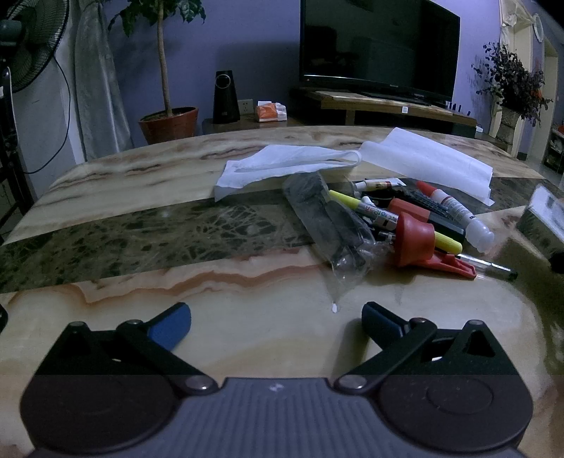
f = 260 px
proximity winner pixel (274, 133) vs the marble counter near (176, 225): marble counter near (176, 225)
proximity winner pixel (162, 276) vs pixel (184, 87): pixel (162, 276)
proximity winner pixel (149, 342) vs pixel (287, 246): pixel (149, 342)
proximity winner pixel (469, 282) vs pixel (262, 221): pixel (469, 282)
